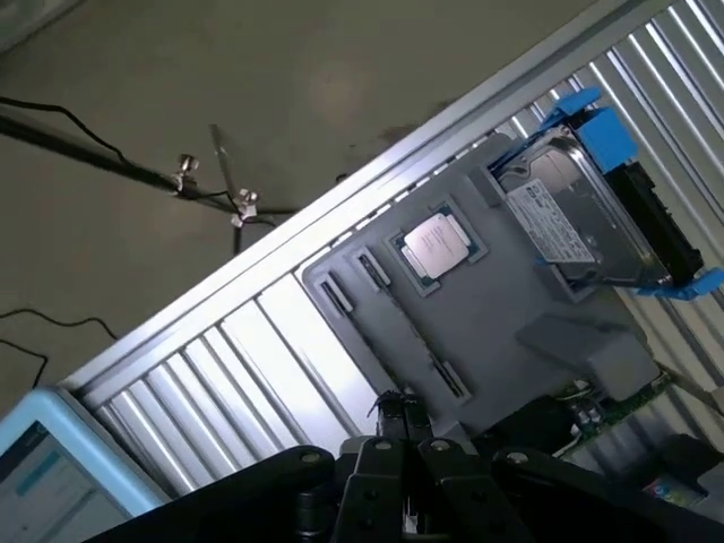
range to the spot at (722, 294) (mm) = 370
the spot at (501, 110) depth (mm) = 368
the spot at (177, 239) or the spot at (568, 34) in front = spot at (568, 34)
